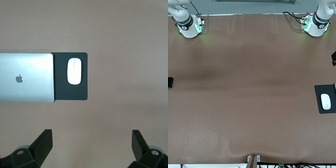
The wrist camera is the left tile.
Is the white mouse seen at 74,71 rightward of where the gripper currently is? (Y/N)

N

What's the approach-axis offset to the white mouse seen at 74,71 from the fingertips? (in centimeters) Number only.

42.0

